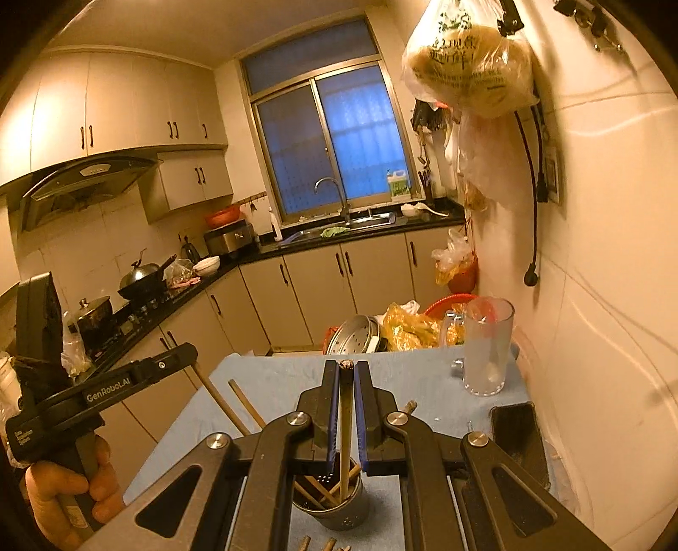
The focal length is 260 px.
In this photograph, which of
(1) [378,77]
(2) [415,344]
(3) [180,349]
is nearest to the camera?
(3) [180,349]

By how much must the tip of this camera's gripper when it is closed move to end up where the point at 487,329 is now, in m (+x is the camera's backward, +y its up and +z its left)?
(-0.186, -0.005, -0.194)

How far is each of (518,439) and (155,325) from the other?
131.6 centimetres

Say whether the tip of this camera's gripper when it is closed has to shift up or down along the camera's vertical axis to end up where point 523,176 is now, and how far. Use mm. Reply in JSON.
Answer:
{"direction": "up", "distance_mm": 286}

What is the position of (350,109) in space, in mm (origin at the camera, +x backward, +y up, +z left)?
(-1596, 1443, -51)

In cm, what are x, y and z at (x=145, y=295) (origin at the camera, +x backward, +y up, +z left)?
(-110.9, 2.3, 106.9)

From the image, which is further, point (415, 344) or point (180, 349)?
point (415, 344)

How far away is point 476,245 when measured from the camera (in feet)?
3.48

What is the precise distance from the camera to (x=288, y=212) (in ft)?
6.80

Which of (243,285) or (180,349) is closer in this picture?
(180,349)

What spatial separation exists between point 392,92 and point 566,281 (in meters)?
1.81

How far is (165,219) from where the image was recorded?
154.0 centimetres

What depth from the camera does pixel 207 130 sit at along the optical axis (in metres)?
1.48

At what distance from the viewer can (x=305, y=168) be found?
187.2cm

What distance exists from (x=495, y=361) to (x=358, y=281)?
1.19m

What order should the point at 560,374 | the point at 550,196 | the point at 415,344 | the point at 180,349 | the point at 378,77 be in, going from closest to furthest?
the point at 180,349 < the point at 550,196 < the point at 560,374 < the point at 415,344 < the point at 378,77

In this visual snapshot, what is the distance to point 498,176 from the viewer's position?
0.43 meters

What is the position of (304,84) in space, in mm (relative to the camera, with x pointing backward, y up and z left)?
(-1511, 1675, 305)

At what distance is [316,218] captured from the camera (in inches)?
76.18

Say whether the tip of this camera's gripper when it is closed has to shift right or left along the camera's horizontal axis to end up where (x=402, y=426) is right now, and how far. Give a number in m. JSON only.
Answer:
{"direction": "right", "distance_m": 0.018}

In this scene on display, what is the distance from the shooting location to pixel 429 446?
0.06 m

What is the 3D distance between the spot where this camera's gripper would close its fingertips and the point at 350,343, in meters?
0.83

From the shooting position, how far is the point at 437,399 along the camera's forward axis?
39.2cm

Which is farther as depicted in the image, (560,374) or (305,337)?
(305,337)

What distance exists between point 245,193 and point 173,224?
2.137ft

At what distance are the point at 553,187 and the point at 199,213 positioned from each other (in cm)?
228.4

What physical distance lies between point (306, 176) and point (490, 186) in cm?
173.7
